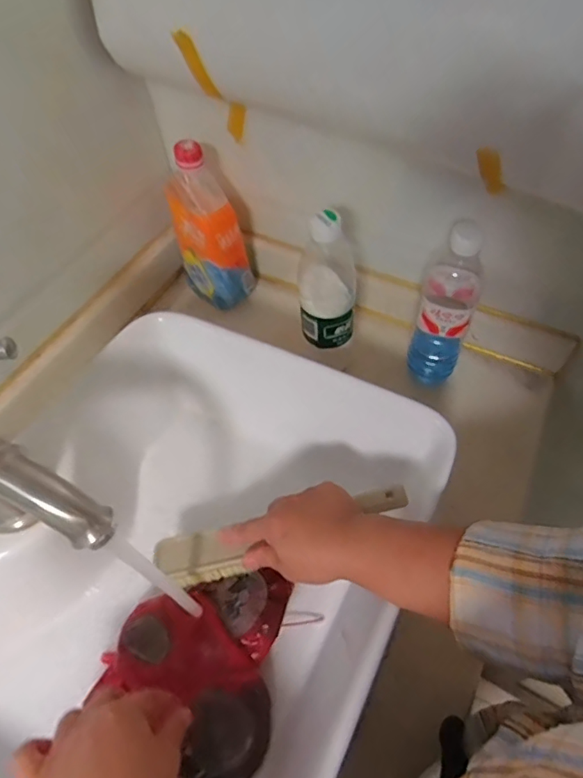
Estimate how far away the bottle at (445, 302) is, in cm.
56.9
